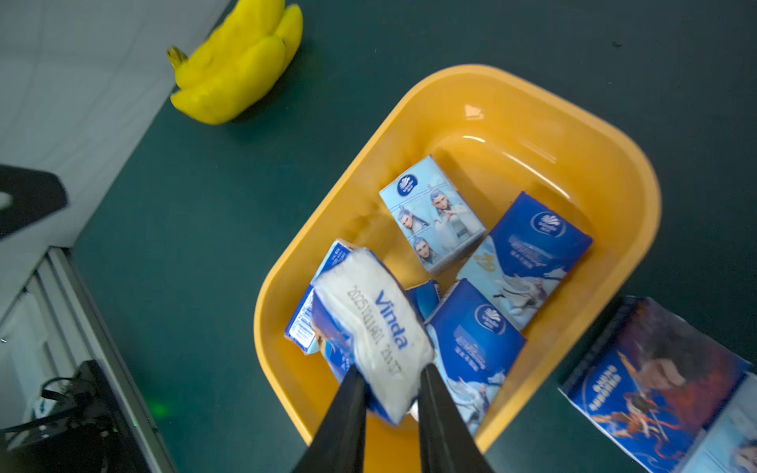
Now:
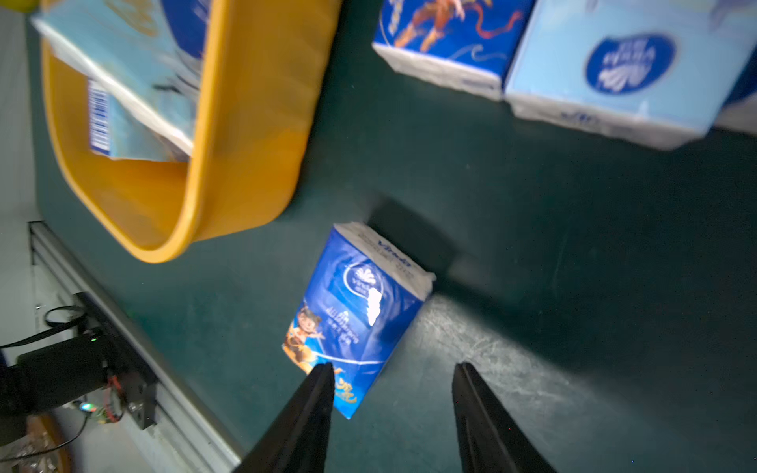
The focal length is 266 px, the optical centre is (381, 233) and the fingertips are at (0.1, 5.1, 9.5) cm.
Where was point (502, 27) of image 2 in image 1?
[670, 455]
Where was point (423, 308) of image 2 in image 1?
out of view
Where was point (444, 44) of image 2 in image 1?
[631, 443]
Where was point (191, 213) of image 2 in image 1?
out of view
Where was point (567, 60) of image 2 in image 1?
out of view
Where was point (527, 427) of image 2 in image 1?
out of view
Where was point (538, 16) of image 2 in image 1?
[694, 464]
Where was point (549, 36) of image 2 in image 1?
out of view
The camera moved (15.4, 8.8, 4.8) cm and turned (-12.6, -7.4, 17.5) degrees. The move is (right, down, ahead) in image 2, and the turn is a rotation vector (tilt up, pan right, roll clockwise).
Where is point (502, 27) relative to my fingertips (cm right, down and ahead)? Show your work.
Match in image 1: (670, 455)
Lens distortion: small, but non-square pixels can throw off triangulation
Depth ≈ 8.4 cm
Right of the camera ≈ 3.8 cm
Down from the camera ≈ -6.1 cm
From the fingertips = (right, down, depth) − fingertips = (3.8, -6.1, 8.4) − (0.1, 5.1, 9.5) = (3.7, -11.2, -1.1) cm
Is that point where the fingertips would close? no
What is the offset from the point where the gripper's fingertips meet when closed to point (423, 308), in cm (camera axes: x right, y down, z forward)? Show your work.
Match in image 1: out of view, so can't triangulate
Depth ≈ 13.5 cm
Right of the camera ≈ 2.1 cm
Down from the camera ≈ 3.5 cm
From the fingertips = (right, down, depth) − fingertips = (2.1, 3.5, 13.5) − (0.1, 5.1, 9.5) = (2.0, -1.6, 4.0) cm
Is that point where the fingertips would close? no
